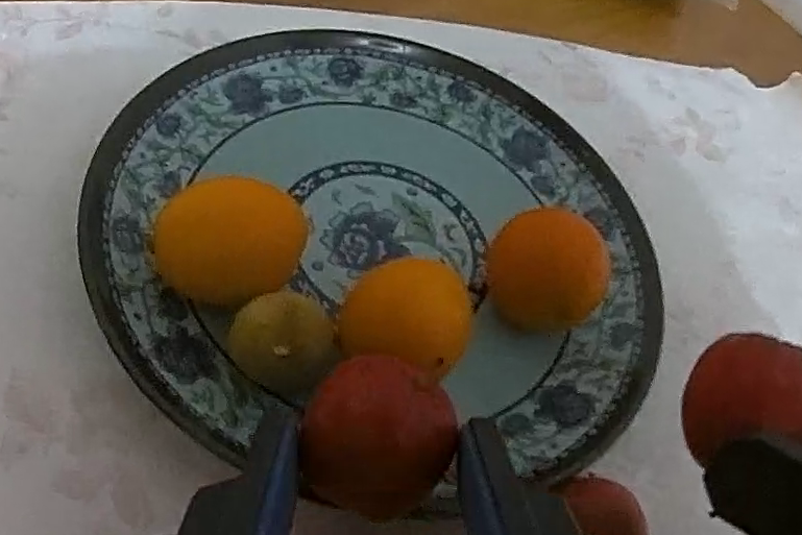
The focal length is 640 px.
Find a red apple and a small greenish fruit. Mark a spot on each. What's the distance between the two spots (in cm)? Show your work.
Red apple: pixel (381, 436), depth ≈ 11.1 cm
Small greenish fruit: pixel (282, 340), depth ≈ 14.2 cm
Gap in the image plane ≈ 2.6 cm
Depth gap = 14.2 - 11.1 = 3.1 cm
Distance = sqrt(gap in the image plane^2 + depth gap^2) = sqrt(2.6^2 + 3.1^2) = 4.0 cm
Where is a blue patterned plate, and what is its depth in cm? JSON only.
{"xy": [545, 142], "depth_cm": 22.8}
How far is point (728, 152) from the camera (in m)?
0.28
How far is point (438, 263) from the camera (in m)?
0.16
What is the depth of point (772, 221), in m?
0.26
